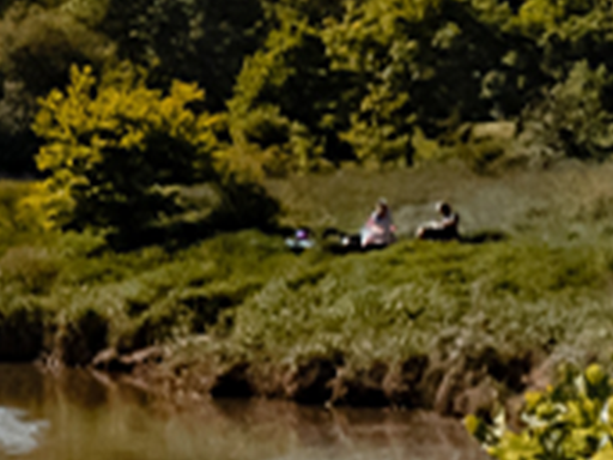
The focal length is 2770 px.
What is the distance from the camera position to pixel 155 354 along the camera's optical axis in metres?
33.1

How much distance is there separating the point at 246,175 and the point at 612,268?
8.67m

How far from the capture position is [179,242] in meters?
37.8

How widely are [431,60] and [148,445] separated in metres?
43.1

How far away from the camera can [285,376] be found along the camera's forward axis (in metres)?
30.9

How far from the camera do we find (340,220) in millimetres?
39743

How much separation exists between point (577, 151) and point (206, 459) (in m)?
35.4

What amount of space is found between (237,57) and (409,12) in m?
5.48

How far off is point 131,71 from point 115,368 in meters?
9.72

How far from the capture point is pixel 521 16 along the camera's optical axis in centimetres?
7315

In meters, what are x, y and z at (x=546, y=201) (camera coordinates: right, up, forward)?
(3.00, 0.37, 39.25)

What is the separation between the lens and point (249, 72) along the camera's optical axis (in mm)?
65878

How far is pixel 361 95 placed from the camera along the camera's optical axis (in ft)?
222

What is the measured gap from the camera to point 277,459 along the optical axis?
2538 centimetres

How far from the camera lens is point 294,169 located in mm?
49837

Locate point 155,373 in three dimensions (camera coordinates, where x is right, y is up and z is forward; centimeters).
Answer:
(-170, -163, 3245)

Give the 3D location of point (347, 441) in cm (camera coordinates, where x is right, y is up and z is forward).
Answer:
(33, -197, 2685)
